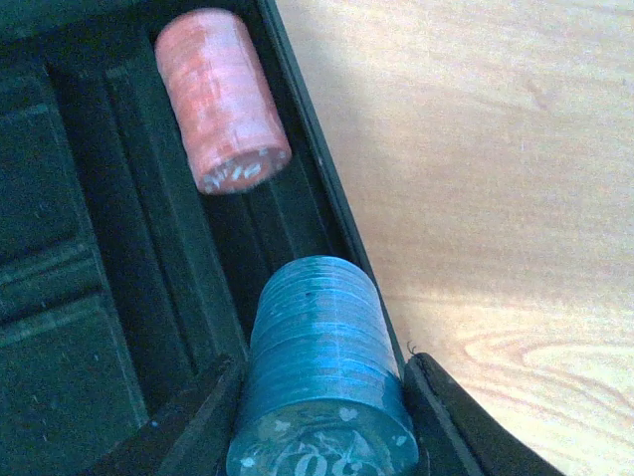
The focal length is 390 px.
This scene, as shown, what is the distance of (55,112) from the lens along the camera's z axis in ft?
0.506

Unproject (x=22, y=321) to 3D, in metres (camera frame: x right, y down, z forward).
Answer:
(-0.122, 0.034, 0.160)

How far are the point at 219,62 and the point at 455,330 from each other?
146mm

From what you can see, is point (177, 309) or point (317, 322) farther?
point (177, 309)

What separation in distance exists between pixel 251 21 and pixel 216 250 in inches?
3.71

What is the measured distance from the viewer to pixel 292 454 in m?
0.077

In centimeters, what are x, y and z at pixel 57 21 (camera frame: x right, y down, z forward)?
(-10.0, -8.3, 14.8)

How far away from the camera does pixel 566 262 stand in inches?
6.99

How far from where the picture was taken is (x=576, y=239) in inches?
7.04

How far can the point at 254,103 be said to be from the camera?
13.8 cm

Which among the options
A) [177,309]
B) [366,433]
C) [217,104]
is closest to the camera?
[366,433]

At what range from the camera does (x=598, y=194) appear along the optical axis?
181mm

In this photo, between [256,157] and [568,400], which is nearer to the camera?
[256,157]

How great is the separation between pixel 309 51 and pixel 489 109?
90mm

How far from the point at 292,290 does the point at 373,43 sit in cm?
13.8

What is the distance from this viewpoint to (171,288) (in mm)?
157

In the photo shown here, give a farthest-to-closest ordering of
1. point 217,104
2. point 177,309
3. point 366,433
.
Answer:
point 177,309 > point 217,104 > point 366,433

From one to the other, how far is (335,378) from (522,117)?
166mm

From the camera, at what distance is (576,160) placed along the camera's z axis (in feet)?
0.598

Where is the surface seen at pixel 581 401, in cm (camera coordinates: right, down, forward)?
(11.8, 7.3, 17.2)

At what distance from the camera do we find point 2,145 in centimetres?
17.1

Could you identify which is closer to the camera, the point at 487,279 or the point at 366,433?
the point at 366,433

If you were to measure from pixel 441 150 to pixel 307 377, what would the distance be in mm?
138
